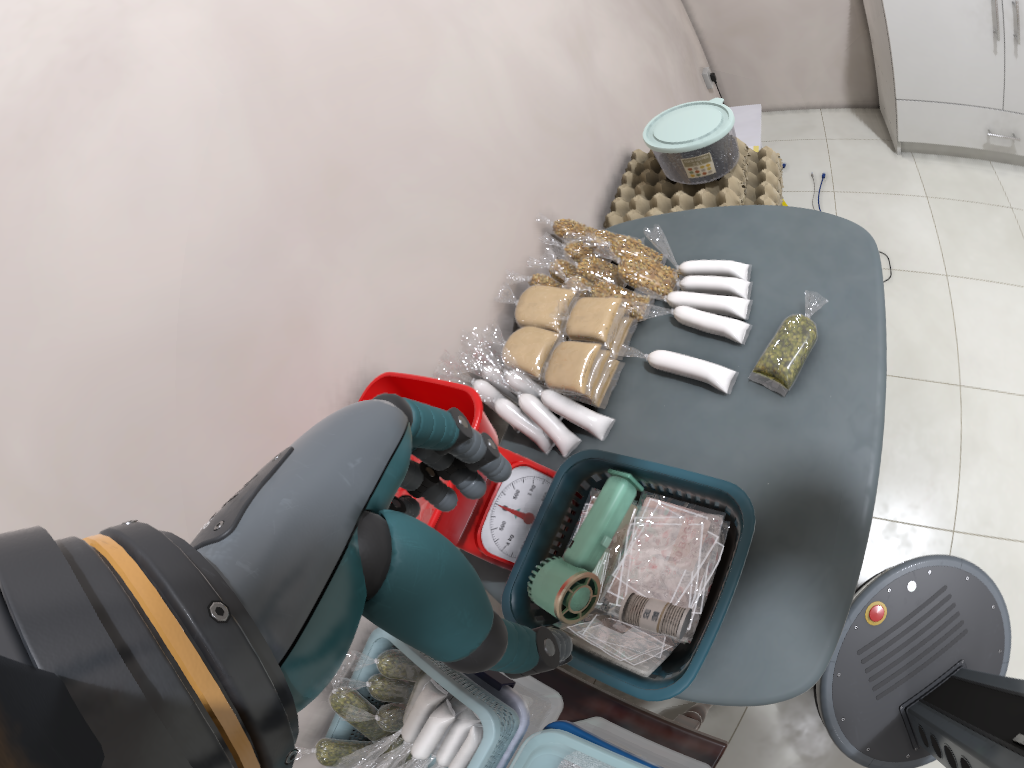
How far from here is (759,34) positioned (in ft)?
4.142

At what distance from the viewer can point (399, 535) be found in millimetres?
92

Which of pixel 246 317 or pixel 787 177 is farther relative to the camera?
pixel 787 177

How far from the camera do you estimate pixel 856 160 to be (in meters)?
1.198

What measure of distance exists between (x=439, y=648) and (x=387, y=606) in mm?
22

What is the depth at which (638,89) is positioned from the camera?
0.991 metres

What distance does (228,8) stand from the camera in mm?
281

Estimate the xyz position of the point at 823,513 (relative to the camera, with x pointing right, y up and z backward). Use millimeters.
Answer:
(335, -139, -361)

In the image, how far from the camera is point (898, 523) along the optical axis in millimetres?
702

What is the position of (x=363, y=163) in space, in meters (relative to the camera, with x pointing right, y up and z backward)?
(-0.188, 0.279, -0.471)

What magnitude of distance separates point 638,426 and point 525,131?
546 millimetres

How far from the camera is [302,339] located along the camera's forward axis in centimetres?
45.1

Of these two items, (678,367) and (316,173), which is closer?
(316,173)

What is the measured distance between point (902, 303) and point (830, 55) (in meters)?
1.299

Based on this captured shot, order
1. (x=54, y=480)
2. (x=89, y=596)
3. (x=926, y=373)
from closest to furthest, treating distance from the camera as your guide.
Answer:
1. (x=89, y=596)
2. (x=54, y=480)
3. (x=926, y=373)

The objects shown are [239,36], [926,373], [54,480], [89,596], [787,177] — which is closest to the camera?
[89,596]

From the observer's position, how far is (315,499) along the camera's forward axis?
0.272ft

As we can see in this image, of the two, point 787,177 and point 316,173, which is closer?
point 316,173

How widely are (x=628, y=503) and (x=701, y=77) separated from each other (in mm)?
1956

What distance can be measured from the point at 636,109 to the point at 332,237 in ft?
3.173

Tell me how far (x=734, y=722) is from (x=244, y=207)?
52.44 inches

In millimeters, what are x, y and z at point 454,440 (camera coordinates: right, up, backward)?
(-24, -23, -175)

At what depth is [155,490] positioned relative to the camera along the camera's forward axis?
0.330 meters
